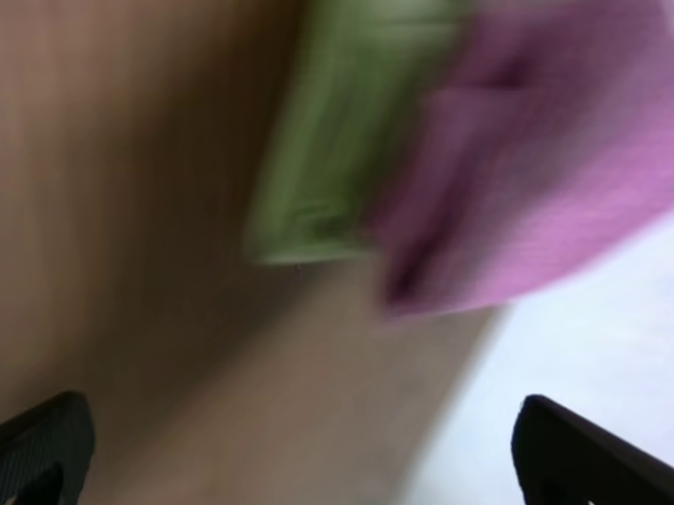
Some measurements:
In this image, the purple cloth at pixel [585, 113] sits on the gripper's right.
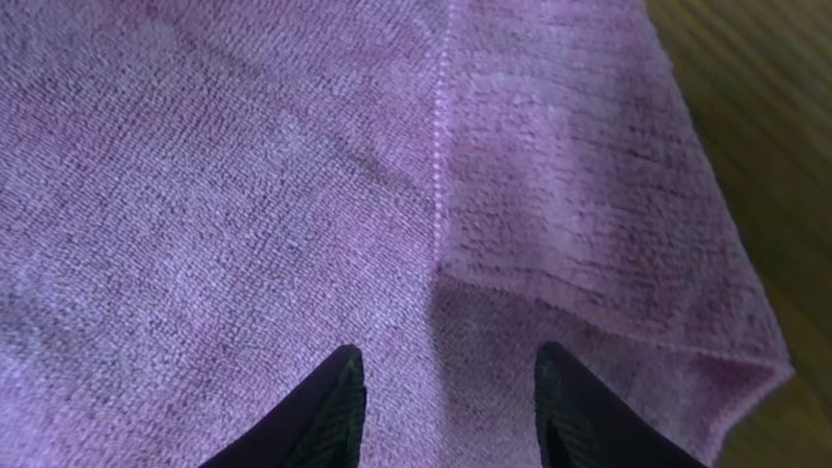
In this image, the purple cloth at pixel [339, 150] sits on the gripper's left.
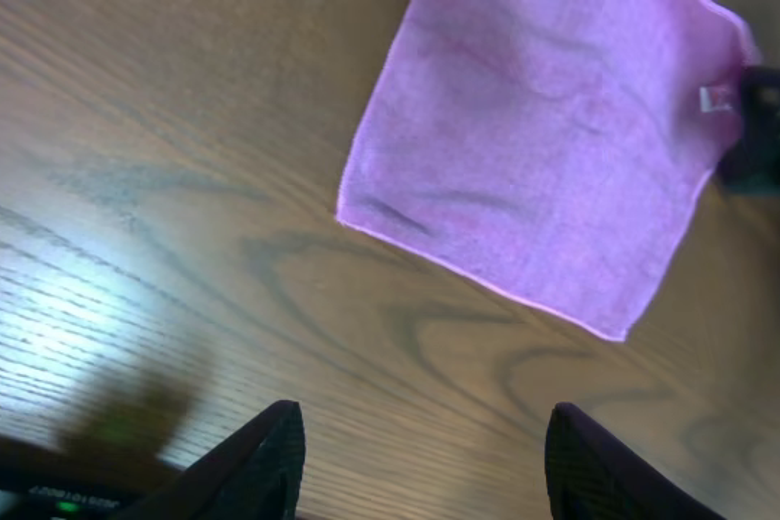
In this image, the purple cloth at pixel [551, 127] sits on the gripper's right.
